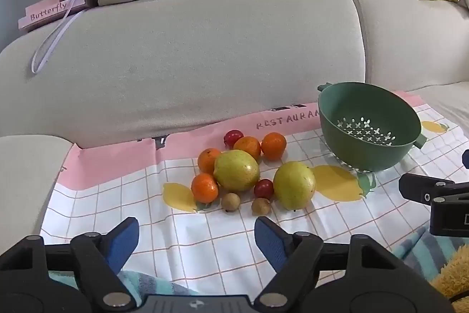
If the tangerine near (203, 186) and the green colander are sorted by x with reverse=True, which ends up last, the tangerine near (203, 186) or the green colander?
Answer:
the tangerine
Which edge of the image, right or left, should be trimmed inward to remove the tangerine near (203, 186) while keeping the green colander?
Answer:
left
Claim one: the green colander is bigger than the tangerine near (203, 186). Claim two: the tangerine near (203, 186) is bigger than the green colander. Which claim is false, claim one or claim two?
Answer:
claim two
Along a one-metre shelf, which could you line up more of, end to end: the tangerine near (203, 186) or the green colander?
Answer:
the tangerine
